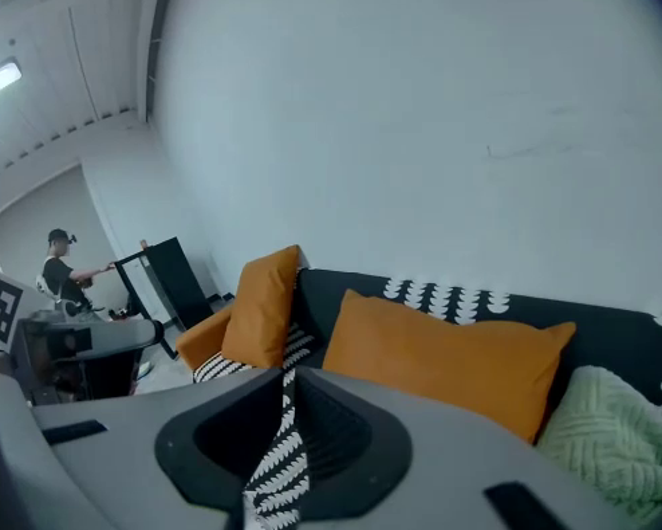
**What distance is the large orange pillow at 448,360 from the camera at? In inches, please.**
14.1

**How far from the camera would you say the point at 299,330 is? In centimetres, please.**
94.6

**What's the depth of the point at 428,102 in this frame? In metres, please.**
0.348

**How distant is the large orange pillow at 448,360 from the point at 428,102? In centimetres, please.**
50.6

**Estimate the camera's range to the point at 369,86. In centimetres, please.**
40.0

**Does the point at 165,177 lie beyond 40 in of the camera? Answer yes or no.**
Yes.

